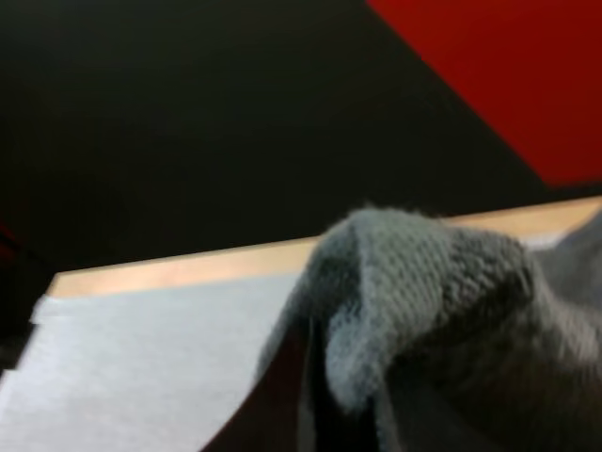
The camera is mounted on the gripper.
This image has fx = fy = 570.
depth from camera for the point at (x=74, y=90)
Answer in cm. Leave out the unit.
99.0
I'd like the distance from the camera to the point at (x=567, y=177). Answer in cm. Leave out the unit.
87.5
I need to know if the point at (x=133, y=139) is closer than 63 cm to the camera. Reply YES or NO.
NO
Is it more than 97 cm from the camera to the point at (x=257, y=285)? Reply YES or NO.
NO
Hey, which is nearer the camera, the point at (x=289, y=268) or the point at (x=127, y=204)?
point at (x=289, y=268)
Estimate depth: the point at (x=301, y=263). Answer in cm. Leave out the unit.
64.7
